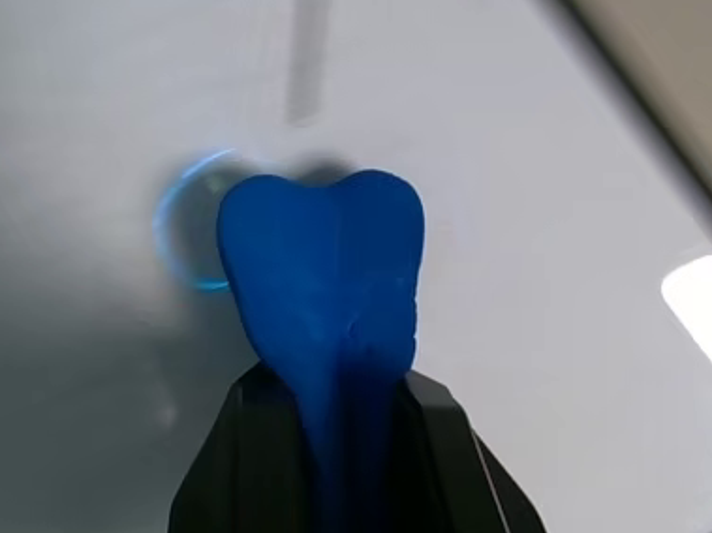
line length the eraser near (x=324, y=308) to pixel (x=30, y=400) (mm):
69
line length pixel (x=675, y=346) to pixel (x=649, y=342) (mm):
6
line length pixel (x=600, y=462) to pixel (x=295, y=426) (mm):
93
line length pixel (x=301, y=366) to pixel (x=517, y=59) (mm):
82
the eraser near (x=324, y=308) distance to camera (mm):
118
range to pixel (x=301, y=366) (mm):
114
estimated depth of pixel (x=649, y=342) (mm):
163
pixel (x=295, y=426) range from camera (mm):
98
